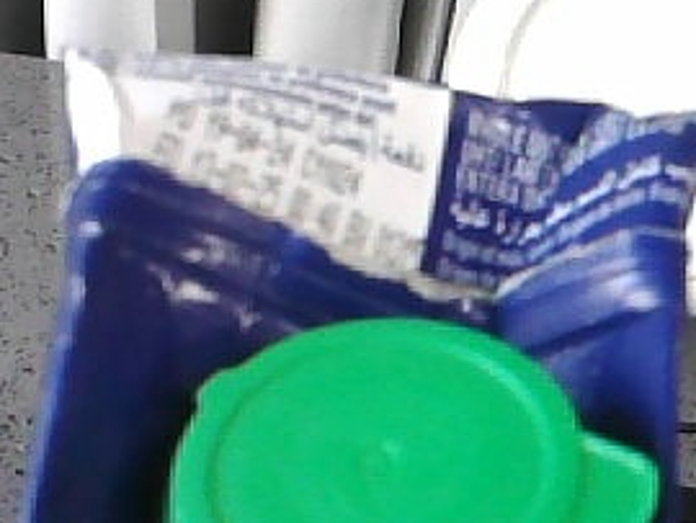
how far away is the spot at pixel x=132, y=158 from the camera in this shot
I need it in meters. Estimated at 0.094 m.
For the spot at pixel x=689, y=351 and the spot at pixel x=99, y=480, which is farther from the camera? The spot at pixel x=689, y=351 is the more distant one.
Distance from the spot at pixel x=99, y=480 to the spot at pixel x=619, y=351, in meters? approx 0.038 m
